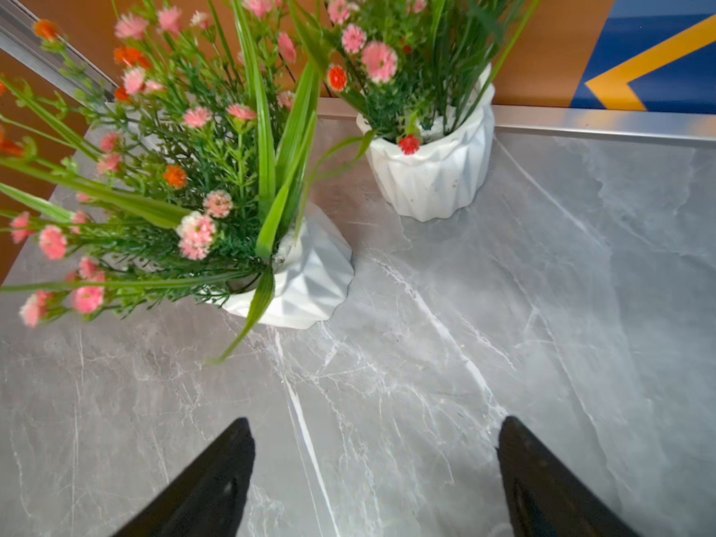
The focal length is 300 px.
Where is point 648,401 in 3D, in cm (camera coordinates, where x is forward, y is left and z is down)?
(17.0, -17.3, 7.4)

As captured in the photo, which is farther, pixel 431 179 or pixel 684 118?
pixel 684 118

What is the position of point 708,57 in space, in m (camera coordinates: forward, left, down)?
(0.192, -0.243, -0.136)

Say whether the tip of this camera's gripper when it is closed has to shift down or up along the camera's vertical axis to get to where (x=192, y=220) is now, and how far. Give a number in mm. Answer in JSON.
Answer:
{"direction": "up", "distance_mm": 64}

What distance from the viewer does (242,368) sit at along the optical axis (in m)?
0.257

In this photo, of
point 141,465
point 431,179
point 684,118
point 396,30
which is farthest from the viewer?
point 141,465

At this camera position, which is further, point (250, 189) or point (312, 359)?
point (312, 359)

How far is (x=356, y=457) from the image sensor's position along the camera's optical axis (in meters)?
0.212

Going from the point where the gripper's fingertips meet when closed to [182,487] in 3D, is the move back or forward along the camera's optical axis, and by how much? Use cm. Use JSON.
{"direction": "back", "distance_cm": 2.7}

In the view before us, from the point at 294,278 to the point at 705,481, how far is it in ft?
0.819

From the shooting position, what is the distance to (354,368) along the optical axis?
22.9cm

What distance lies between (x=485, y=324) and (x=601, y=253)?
91 mm

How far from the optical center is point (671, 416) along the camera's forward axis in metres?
0.165

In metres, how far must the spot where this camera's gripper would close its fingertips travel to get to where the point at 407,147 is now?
0.106

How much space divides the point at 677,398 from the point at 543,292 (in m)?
0.087

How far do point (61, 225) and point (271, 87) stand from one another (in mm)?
90

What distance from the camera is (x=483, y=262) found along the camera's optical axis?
22.1 cm

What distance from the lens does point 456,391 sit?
0.203m

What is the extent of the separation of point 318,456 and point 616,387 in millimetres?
199

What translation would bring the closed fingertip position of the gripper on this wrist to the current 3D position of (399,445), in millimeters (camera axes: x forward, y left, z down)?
(109, -23, 63)

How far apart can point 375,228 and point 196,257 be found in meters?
0.154

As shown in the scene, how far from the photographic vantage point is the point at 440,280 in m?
0.227

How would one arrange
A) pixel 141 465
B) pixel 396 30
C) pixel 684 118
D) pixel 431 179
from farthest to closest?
pixel 141 465 > pixel 684 118 > pixel 431 179 > pixel 396 30

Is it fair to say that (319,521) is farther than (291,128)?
Yes

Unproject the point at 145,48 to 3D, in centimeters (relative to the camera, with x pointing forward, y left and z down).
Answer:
(10.6, 7.2, -7.0)

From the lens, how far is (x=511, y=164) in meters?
0.235

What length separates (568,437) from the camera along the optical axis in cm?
17.8
